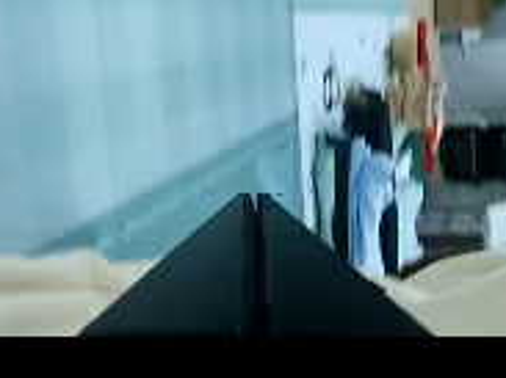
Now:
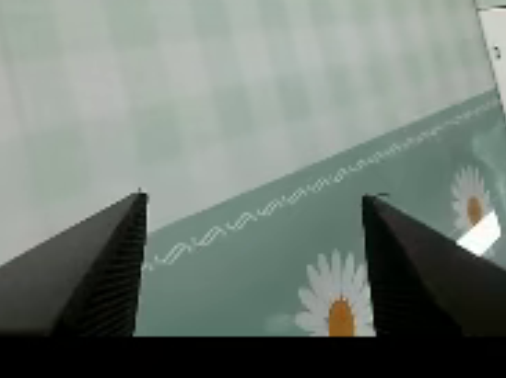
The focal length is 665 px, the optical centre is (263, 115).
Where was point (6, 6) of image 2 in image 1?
out of view
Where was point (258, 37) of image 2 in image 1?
[3, 22]
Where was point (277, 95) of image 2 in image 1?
[20, 117]
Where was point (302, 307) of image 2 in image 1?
out of view
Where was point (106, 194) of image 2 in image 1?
out of view
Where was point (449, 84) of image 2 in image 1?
[250, 106]
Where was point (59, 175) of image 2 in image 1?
out of view
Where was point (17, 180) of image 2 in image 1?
out of view
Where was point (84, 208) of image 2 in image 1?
out of view
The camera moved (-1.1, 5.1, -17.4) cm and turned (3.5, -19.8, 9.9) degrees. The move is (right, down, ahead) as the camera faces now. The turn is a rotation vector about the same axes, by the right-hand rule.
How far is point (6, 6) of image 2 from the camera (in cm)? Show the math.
In image 1: out of view, so can't triangulate
Depth: about 37.2 cm
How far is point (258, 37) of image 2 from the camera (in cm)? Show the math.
In image 1: (3, 22)
Lens distortion: small
Without the rotation = (3, 22) rotated by (-3.5, 19.8, -9.9) degrees = (237, 92)
Parallax in y = 92 - 37 = 55 px
Pixels from centre = 92 - 115 = -23 px
Depth = (focal length * move down - pixels from centre * move ahead) / parallax = (665 * 5.1 - (-23) * (-17.4)) / 55 = (3391.5 - 400.2) / 55 = 2991.3 / 55 = 54.4 cm
